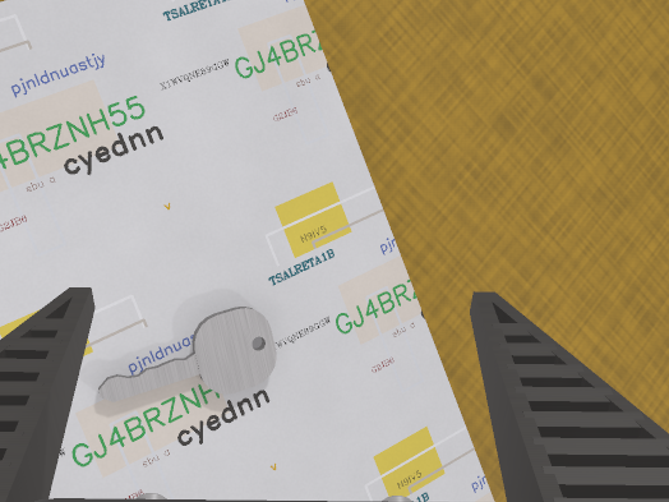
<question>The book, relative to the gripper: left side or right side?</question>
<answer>Left</answer>
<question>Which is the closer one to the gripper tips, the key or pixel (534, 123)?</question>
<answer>The key</answer>
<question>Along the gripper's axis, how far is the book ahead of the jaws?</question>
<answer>51mm</answer>
